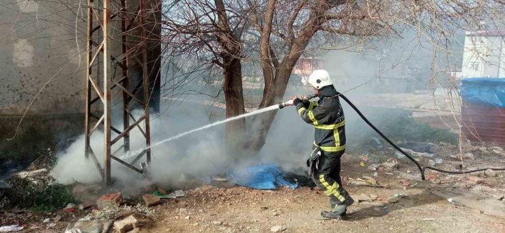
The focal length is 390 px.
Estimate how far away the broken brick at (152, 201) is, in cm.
521.1
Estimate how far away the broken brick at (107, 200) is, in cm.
497.7
